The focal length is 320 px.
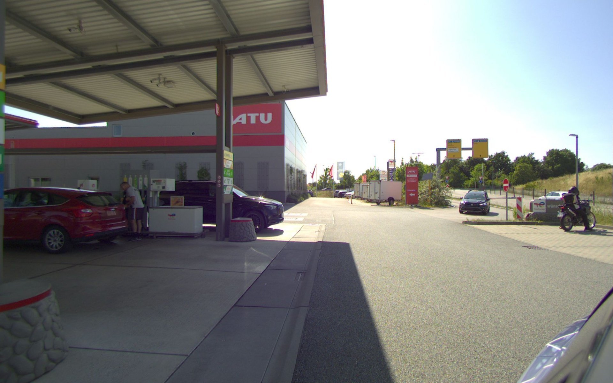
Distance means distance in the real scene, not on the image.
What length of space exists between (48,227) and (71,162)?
29.5 m

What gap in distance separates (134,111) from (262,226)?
953 centimetres

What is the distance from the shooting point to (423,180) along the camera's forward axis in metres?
33.8

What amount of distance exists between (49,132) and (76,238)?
3221 cm

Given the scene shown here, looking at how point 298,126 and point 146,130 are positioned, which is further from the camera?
point 298,126

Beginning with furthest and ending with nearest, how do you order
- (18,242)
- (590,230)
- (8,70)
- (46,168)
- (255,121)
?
(46,168)
(255,121)
(590,230)
(18,242)
(8,70)

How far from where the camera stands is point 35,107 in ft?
44.0

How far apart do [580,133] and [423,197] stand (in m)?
14.5

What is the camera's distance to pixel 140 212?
9142 mm

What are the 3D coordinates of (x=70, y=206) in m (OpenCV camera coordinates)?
(-5.27, 0.42, 7.18)

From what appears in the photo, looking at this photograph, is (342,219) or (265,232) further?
(342,219)

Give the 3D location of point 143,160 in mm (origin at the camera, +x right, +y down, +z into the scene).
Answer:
(-15274, -2516, 30478)

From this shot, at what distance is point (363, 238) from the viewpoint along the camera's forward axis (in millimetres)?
9953

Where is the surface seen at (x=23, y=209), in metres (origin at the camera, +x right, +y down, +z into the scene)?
(-6.31, 0.46, 7.17)

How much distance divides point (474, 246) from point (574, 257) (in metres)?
2.12

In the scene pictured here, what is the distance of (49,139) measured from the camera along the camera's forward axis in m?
31.5

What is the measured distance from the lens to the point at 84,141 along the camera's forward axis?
31.1 m

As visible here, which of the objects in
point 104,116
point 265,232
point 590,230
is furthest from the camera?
point 104,116

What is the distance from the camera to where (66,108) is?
14.7m

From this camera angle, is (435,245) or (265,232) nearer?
(435,245)

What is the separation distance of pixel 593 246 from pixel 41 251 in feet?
46.6

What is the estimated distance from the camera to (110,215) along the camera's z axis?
26.2 feet

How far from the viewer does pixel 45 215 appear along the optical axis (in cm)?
713
